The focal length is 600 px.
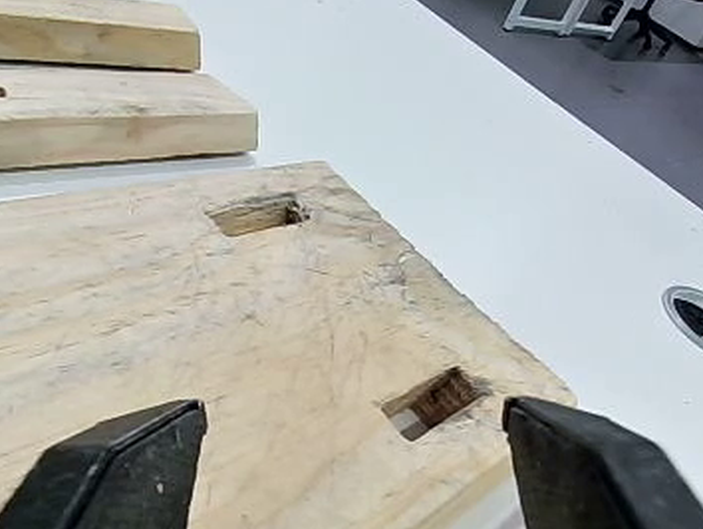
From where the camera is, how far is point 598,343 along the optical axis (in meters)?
0.27

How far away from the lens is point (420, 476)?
0.474 feet

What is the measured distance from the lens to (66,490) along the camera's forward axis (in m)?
0.06

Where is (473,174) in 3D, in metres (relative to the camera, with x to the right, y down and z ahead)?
(0.069, -0.049, 0.354)

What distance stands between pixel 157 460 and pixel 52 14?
0.24 meters

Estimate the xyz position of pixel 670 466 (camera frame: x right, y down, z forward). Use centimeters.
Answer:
(3.7, 2.3, 6.6)

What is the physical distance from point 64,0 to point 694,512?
0.30m

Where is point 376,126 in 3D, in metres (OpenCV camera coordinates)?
(0.014, -0.076, 0.360)

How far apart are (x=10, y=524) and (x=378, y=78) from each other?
384mm

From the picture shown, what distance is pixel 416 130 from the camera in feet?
1.22

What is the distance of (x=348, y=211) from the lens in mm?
232

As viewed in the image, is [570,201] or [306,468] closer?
[306,468]

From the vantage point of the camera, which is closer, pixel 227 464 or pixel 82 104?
pixel 227 464

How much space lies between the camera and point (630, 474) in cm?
6.4

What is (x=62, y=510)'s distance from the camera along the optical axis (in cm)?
6.0

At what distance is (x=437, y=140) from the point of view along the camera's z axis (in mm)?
373

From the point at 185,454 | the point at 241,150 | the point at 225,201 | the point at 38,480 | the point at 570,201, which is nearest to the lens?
the point at 38,480

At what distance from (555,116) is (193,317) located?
1.245ft

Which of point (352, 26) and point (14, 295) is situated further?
point (352, 26)

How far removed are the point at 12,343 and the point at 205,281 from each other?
0.05 metres

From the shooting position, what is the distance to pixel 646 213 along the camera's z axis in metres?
0.39

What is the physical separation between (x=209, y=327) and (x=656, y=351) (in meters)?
0.21

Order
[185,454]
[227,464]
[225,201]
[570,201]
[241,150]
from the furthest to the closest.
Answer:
[570,201], [241,150], [225,201], [227,464], [185,454]
